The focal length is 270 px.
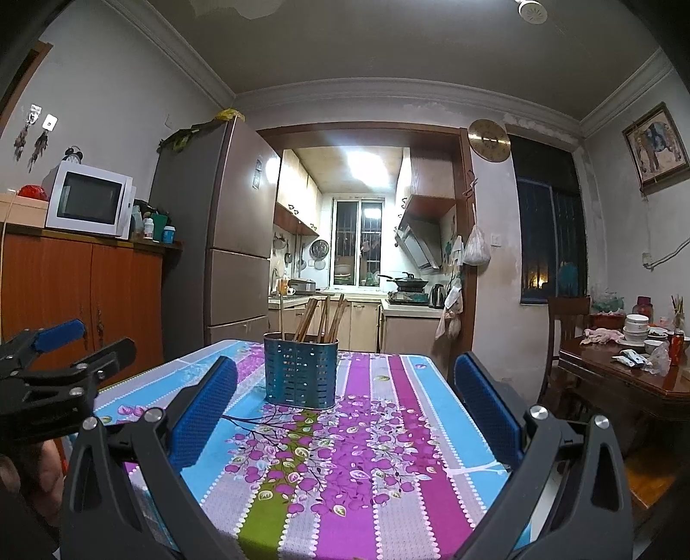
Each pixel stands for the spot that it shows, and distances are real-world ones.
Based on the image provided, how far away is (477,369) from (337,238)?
12.987 ft

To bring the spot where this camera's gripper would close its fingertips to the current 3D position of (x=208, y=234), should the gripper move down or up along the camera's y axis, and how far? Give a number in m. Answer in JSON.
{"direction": "up", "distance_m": 0.262}

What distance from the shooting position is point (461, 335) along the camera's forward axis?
1621 mm

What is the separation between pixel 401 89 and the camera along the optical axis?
1564 millimetres

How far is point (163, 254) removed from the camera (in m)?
1.015

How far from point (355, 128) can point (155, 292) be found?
5.336ft

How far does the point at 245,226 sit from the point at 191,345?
25.84 inches

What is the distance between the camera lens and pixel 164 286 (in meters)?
1.119

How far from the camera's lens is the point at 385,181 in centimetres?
327.3

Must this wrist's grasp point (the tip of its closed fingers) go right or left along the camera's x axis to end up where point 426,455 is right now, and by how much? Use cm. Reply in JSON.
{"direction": "right", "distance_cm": 12.1}

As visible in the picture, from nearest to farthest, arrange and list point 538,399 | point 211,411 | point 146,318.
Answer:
point 211,411 < point 146,318 < point 538,399

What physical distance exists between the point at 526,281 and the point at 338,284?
2.797m

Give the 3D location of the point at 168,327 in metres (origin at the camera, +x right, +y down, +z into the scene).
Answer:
(-0.895, 0.215, 1.107)

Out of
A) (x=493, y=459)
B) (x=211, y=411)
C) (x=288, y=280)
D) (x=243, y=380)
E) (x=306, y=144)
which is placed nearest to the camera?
(x=211, y=411)

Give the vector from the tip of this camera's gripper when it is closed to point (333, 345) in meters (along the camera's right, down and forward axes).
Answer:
(-0.025, 0.077, 0.357)

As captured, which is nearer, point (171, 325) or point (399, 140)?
point (171, 325)

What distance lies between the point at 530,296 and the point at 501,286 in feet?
0.983

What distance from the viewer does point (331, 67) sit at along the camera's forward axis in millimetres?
1445

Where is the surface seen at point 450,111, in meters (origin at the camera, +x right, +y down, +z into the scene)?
(0.778, -1.300, 1.560)

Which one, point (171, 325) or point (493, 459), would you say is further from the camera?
point (171, 325)

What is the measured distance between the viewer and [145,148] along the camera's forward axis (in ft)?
3.473

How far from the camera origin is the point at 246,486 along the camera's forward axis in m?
0.240

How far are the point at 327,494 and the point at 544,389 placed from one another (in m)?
1.938

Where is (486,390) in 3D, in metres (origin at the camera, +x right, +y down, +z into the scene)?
(0.054, 0.041, 0.086)

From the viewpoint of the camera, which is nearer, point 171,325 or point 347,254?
point 171,325

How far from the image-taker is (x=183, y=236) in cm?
110.0

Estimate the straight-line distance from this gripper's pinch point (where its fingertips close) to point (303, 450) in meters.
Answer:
0.307
